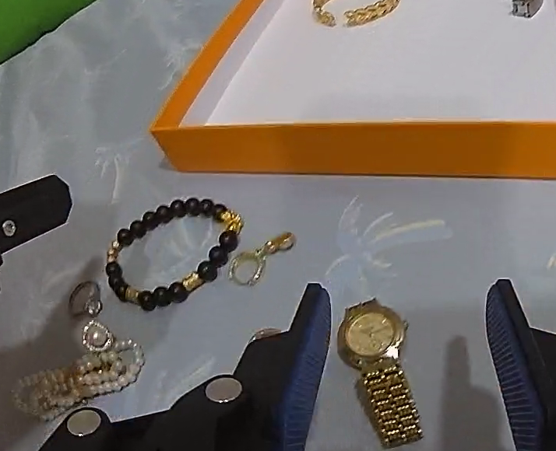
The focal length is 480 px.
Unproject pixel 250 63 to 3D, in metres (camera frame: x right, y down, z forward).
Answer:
(-0.021, -0.101, 0.295)

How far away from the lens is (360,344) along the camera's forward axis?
0.16 m

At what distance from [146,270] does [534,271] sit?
16.5 cm

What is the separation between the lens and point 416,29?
0.850 ft

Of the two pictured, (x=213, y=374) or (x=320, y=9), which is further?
(x=320, y=9)

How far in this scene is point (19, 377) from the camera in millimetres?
209

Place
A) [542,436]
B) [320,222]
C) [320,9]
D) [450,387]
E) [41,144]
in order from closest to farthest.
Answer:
[542,436], [450,387], [320,222], [320,9], [41,144]

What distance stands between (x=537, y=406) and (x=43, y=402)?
7.64 inches

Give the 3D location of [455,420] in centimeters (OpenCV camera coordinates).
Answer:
(5.1, 6.2, 13.4)

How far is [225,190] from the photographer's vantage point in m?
0.23

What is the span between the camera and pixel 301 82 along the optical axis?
0.26 m

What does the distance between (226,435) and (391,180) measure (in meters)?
0.15

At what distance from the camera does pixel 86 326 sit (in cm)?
19.2

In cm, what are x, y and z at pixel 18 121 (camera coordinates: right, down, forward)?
(-23.6, -8.2, 37.7)

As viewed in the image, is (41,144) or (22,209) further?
(41,144)

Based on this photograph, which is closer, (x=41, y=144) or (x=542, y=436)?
(x=542, y=436)

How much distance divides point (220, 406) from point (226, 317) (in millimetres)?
109

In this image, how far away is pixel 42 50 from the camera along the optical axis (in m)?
0.47

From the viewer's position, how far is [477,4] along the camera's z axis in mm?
256

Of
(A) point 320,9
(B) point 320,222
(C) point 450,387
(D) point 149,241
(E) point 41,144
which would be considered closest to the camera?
(C) point 450,387

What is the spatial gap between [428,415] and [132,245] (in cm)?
15.8

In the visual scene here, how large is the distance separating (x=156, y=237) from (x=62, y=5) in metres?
0.43

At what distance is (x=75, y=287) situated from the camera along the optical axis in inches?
9.02
